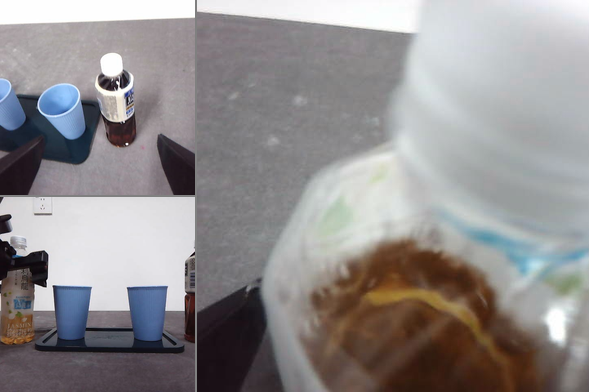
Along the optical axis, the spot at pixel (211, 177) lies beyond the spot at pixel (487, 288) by 8.4 centimeters.
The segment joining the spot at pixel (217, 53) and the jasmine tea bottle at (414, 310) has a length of 40.2 centimeters.
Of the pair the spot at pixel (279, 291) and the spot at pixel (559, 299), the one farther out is the spot at pixel (279, 291).
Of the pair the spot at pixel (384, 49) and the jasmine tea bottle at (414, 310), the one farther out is the spot at pixel (384, 49).
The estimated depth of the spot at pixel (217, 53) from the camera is 44.3 centimeters.
